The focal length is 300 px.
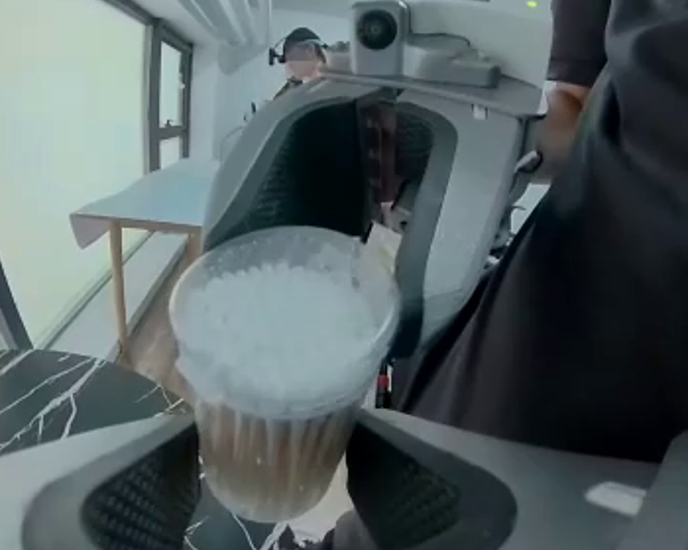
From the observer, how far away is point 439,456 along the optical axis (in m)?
0.077

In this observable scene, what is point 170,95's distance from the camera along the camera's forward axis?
2095 mm

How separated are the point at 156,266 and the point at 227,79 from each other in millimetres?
2492

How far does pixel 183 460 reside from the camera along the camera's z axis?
0.260 feet

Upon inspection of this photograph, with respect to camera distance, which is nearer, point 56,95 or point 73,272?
point 56,95

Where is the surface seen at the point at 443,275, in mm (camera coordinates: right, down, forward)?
(25, 0, 74)

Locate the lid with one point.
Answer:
[280,287]

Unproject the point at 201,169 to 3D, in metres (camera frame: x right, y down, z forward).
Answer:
(-0.845, -0.652, 1.592)

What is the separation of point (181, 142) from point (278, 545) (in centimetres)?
329.8

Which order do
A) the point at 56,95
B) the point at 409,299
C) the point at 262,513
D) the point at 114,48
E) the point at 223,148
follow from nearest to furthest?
the point at 409,299
the point at 262,513
the point at 56,95
the point at 114,48
the point at 223,148

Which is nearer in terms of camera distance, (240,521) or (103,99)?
(240,521)

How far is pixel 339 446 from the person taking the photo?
0.314 ft

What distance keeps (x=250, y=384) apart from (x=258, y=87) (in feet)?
12.380

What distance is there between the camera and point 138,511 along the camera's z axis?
5.6 cm

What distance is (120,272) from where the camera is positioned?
39.57 inches

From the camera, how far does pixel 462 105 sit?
106mm

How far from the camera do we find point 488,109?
0.340 ft

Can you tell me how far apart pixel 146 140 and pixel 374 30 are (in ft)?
7.999
